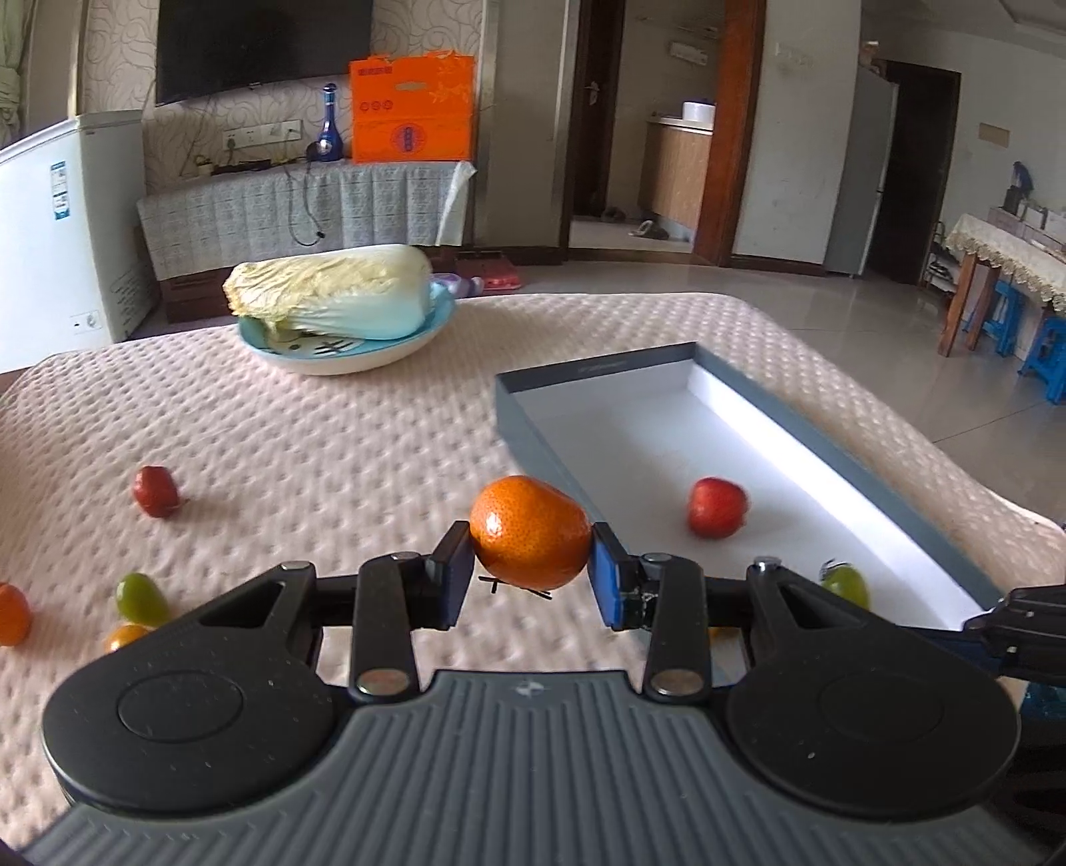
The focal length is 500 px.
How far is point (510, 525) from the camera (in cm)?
13.3
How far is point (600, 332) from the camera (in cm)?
48.7
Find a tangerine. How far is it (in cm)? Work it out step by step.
Position in the image: (532, 541)
Opposite edges: (523, 589), (536, 478)
Size in pixels = √((536 - 523)² + (589 - 478)²) = 112 px
True size ≈ 3.2 cm
Depth = focal length · true size / size in pixels = 500 · 3.2 / 112 = 14.3 cm
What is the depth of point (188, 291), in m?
1.473
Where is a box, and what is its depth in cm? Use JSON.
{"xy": [795, 426], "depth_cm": 30.0}
